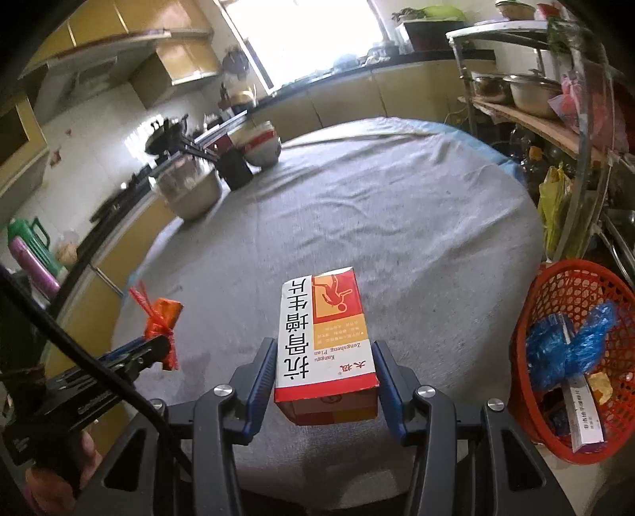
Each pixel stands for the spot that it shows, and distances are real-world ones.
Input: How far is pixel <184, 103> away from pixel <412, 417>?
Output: ~2369 millimeters
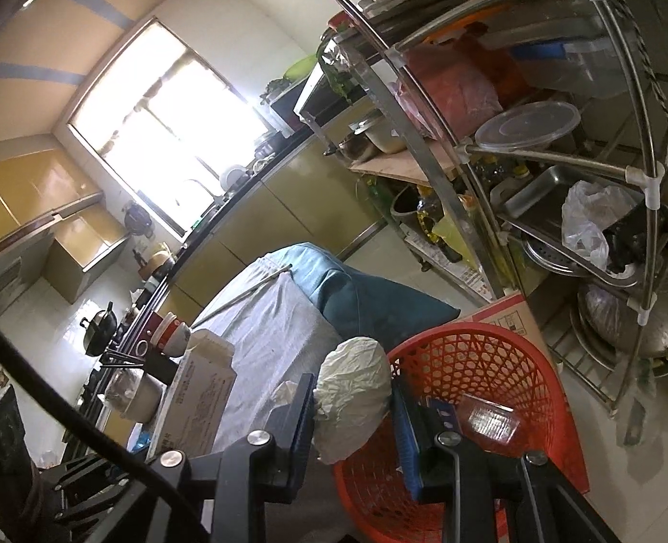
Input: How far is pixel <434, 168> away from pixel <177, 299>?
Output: ~1689 millimeters
